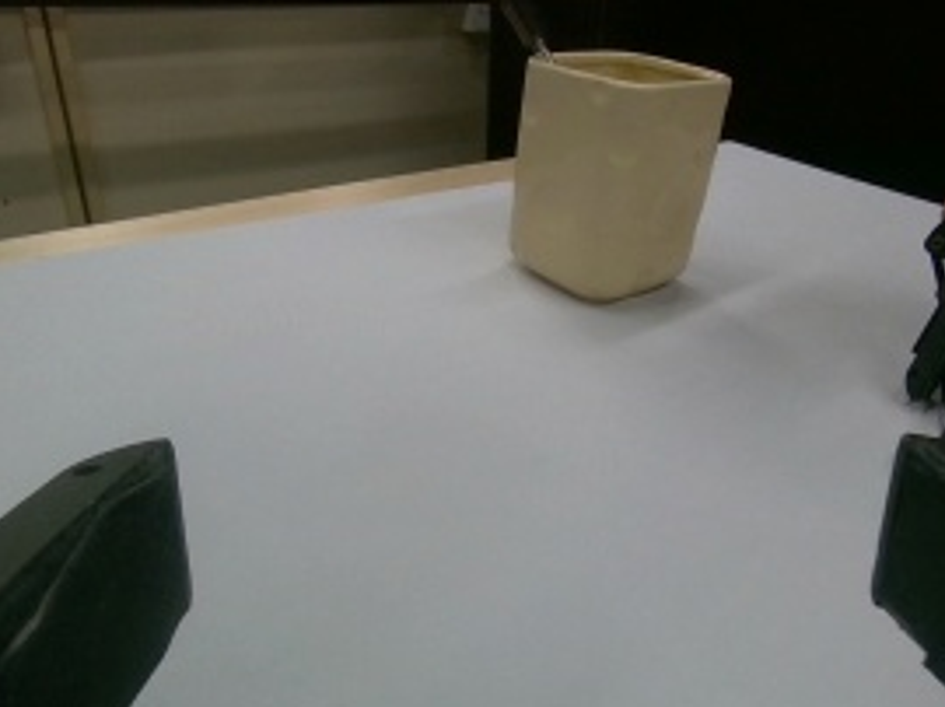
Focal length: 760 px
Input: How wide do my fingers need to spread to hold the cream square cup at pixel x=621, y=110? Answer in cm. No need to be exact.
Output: 10
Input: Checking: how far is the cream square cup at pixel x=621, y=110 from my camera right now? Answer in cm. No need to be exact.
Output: 34
